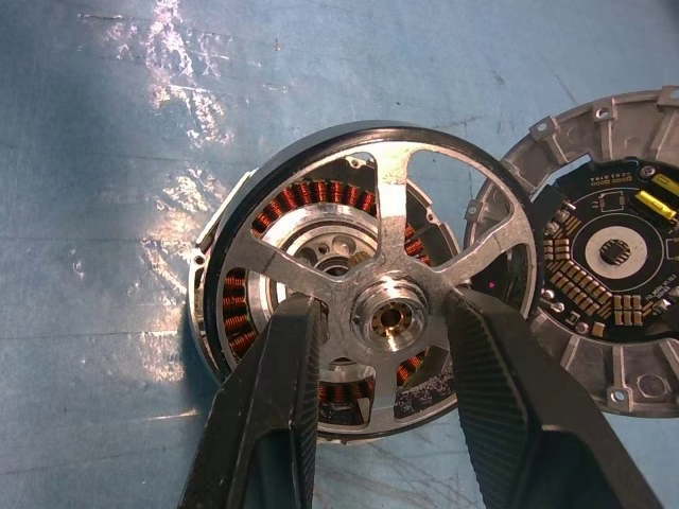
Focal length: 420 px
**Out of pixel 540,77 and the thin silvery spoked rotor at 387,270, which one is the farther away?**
Pixel 540,77 is farther.

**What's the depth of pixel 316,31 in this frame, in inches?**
Approximately 8.2 in.

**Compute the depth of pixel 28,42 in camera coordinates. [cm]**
Approximately 15.1 cm.

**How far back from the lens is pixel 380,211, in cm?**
9.0 cm or so.

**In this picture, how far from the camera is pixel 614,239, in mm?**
Pixel 614,239 sits about 124 mm away.

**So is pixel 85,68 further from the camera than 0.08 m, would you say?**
Yes

